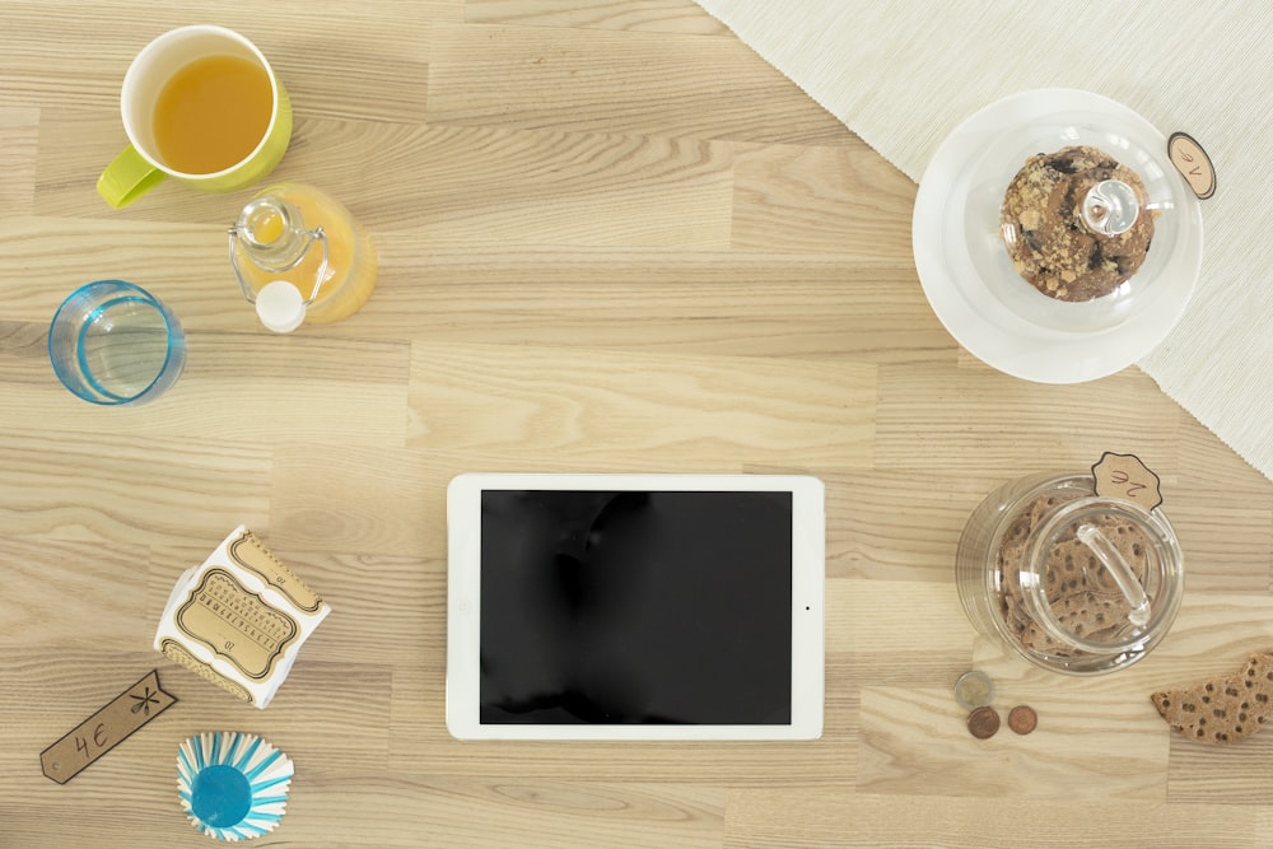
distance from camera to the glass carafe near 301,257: 81.6 centimeters
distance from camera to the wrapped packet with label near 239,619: 83.0 centimeters
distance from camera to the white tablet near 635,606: 85.9 centimeters
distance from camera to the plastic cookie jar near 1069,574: 81.2 centimeters
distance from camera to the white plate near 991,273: 83.3 centimeters
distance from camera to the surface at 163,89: 84.9 centimeters
